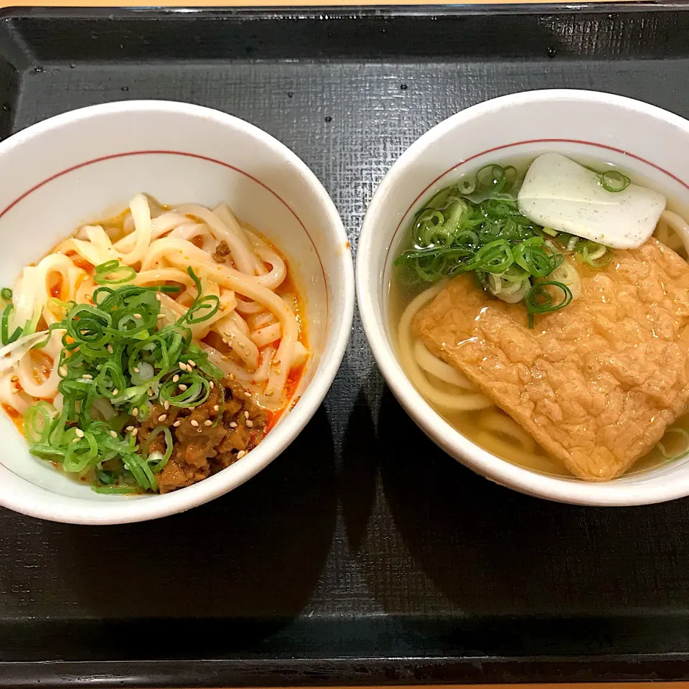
From the viewpoint of this photo, the ground meat topping at (204, 435) is 334 mm away.
